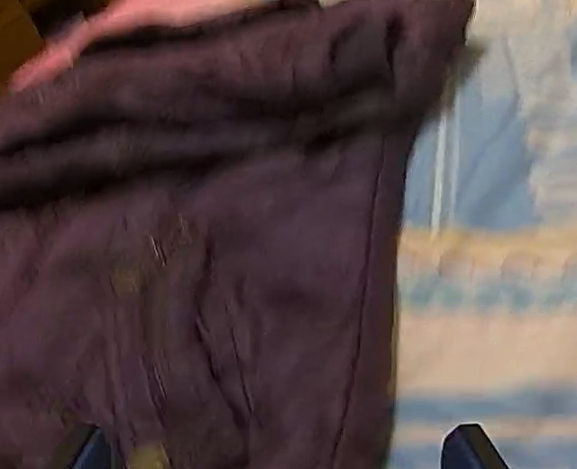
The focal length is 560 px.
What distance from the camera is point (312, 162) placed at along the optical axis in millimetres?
314

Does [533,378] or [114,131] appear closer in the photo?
[533,378]

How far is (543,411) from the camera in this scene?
17.7 centimetres

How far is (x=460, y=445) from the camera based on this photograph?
0.101 m

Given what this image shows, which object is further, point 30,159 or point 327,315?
point 30,159

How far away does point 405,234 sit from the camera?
0.266 metres

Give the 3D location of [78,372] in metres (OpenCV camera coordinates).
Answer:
(-0.101, 0.065, 0.252)

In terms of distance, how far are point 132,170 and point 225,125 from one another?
69 mm

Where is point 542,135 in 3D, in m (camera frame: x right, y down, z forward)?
(0.141, -0.057, 0.287)

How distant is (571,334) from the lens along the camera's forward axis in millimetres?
196

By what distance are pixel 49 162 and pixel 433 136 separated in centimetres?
25.7

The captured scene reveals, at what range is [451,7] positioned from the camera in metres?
0.362

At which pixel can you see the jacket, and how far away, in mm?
(178, 296), 263 mm

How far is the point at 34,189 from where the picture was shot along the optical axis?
0.376 meters

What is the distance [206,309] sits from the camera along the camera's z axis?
0.823 feet

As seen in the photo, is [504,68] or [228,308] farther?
[504,68]

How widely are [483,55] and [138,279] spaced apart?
284mm

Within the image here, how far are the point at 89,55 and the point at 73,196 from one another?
0.675 ft
